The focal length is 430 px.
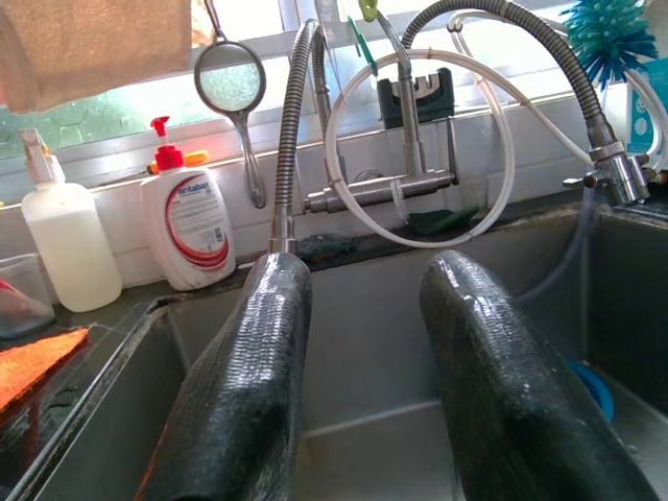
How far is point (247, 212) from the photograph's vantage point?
20.45 inches

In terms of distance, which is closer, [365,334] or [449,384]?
[449,384]

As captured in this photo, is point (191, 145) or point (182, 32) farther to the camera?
point (191, 145)

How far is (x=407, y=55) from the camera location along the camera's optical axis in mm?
447

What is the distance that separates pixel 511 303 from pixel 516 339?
0.011 metres

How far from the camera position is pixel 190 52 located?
0.468 meters

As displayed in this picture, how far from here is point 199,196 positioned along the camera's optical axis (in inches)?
18.11

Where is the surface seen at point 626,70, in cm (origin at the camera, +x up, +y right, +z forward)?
(15.3, 24.7, 35.2)

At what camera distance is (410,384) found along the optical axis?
0.529m

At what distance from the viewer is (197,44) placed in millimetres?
481

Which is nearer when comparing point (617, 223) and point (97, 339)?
point (97, 339)

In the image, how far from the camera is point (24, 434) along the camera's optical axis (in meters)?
0.270

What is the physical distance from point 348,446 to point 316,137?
1.232 ft

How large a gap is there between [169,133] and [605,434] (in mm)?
605

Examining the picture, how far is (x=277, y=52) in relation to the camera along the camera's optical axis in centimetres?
53.8

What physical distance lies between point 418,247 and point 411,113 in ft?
0.505

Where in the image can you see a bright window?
(124, 99)

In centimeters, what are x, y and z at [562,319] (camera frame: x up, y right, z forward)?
(-9.4, 29.4, 54.0)
